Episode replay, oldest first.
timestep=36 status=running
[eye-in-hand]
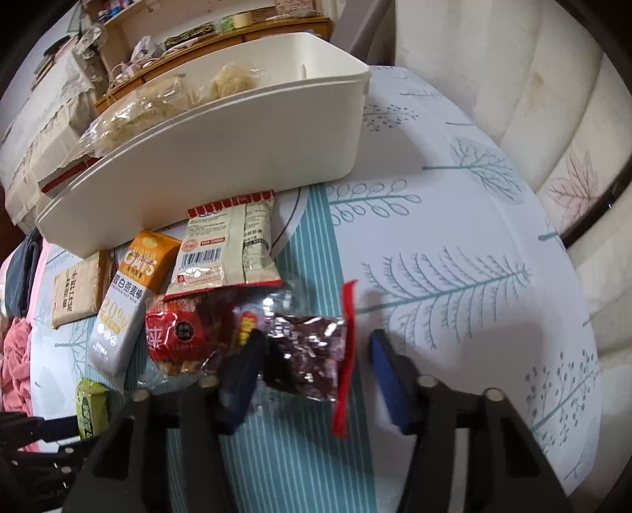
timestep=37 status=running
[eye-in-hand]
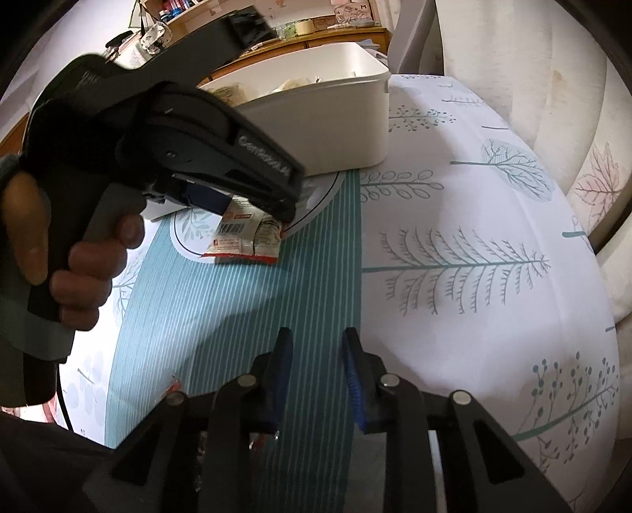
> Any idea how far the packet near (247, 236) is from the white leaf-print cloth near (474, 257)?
159 mm.
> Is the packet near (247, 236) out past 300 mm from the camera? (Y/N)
N.
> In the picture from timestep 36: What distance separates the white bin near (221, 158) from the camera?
128 mm.
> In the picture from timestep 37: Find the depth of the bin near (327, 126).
156 mm.
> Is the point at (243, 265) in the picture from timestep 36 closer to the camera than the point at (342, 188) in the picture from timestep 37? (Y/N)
Y.
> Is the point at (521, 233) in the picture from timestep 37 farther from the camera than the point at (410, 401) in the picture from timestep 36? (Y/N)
Y.
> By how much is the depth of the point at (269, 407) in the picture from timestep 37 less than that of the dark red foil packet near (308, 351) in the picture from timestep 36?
39 mm.
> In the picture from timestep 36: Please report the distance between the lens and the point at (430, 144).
198 mm.
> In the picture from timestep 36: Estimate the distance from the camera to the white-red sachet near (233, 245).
136 mm.
